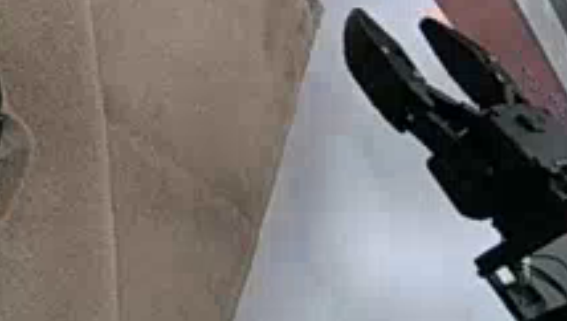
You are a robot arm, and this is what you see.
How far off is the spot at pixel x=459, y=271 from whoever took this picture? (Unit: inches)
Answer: 25.7 inches
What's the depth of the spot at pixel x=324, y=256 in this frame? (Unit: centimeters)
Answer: 46.2 centimeters
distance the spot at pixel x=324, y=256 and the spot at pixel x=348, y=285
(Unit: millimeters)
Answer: 40 millimeters
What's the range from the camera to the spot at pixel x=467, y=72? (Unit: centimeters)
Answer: 45.9 centimeters
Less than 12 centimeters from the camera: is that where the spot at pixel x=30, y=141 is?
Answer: no
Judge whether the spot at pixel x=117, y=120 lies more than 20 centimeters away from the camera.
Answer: yes
